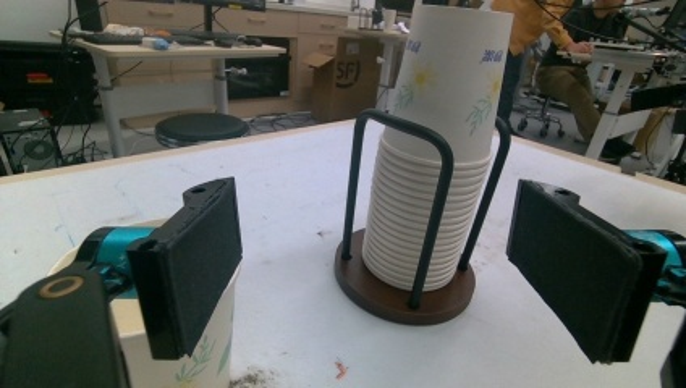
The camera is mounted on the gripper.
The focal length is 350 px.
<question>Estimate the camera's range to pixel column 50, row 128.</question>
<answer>1.339 metres</answer>
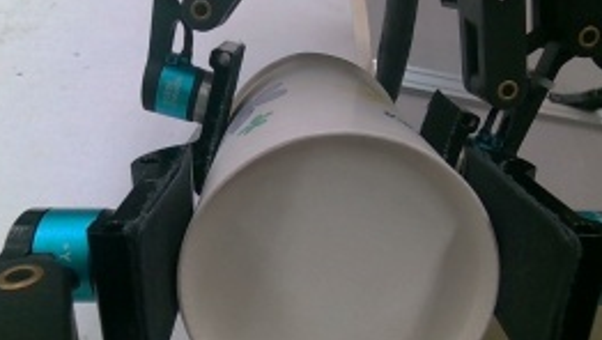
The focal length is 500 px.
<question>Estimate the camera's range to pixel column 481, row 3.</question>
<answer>0.125 metres</answer>
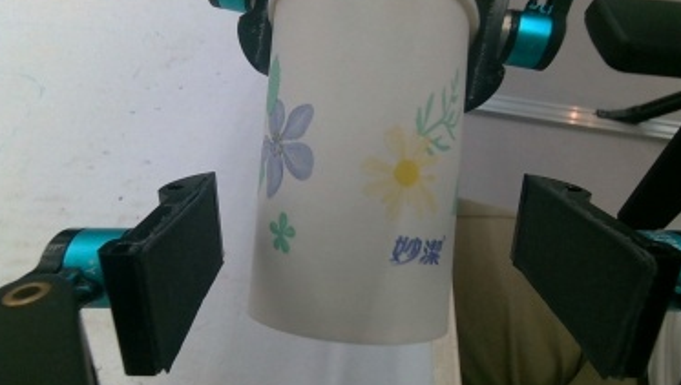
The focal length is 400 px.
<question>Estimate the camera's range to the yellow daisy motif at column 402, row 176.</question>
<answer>0.072 metres</answer>
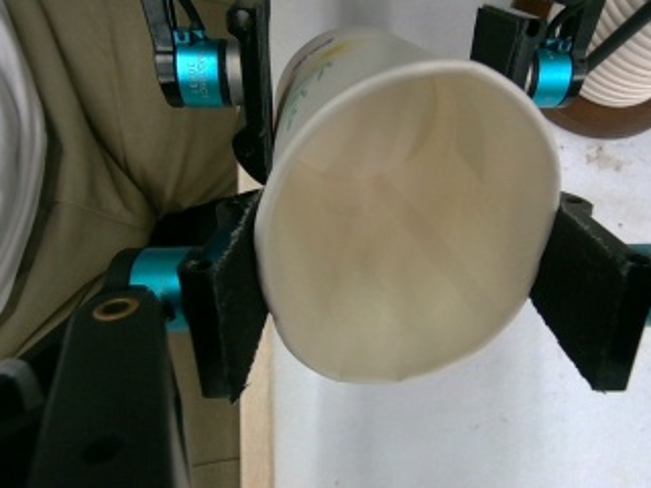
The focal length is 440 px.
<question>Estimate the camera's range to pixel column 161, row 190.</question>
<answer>0.370 metres</answer>
